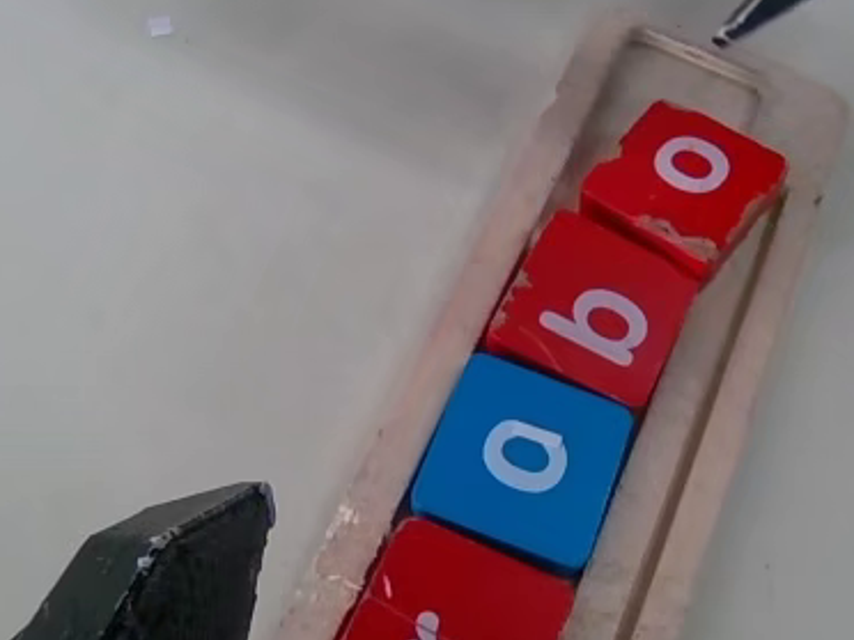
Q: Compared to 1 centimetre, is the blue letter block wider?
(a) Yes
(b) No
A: a
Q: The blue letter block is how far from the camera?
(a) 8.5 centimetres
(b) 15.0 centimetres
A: b
